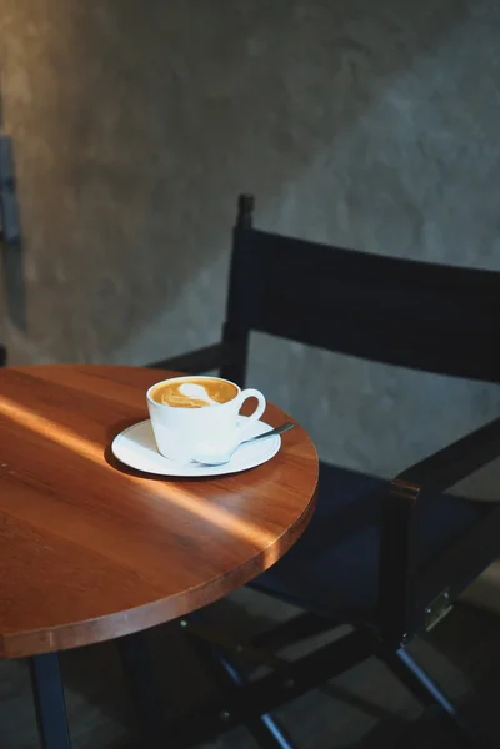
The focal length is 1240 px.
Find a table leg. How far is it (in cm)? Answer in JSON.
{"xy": [144, 688], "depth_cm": 151.9}
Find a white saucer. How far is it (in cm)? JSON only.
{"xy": [154, 462], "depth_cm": 118.6}
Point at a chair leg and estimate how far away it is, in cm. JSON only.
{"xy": [235, 680], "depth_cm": 163.9}
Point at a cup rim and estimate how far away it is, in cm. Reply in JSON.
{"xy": [189, 377], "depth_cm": 128.1}
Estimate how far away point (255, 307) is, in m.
1.71
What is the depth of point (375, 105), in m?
1.81
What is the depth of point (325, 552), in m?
1.40
